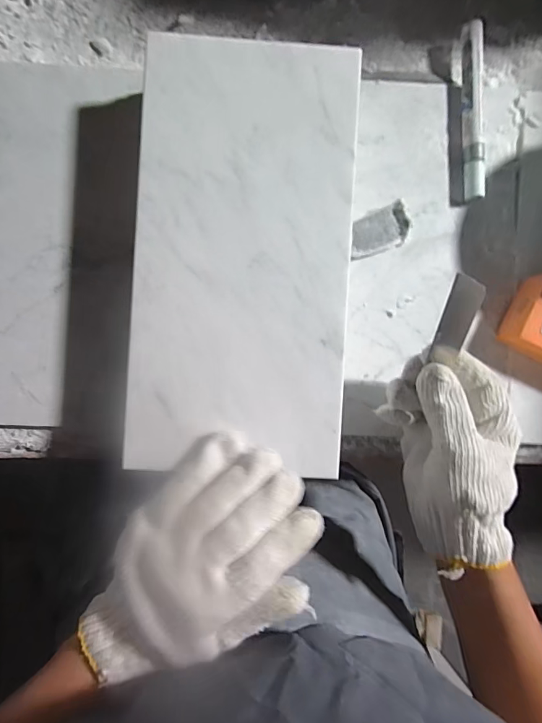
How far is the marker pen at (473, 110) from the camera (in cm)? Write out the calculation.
Edge pixels: (473, 19), (473, 199)
Physical span parallel to the image plane ≈ 15.2 cm
Apparent span = 199 - 19 = 180 px
Focal length ≈ 390 px
Depth = focal length * physical span / apparent span = 390 * 15.2 / 180 = 32.9 cm
